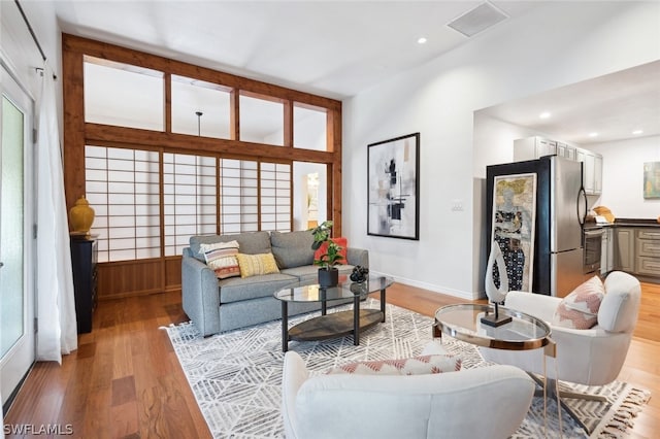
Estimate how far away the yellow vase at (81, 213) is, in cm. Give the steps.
Opposite edges: (81, 196), (81, 234)
Real span ≈ 38.0 cm
Apparent span = 234 − 196 = 38 px
Focal length ≈ 330 px
Depth = focal length × real span / apparent span = 330 × 38.0 / 38 = 330.0 cm
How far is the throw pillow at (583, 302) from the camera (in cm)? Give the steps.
Opposite edges: (589, 279), (589, 329)
Real span ≈ 28.1 cm
Apparent span = 329 − 279 = 50 px
Depth = focal length × real span / apparent span = 330 × 28.1 / 50 = 185.5 cm
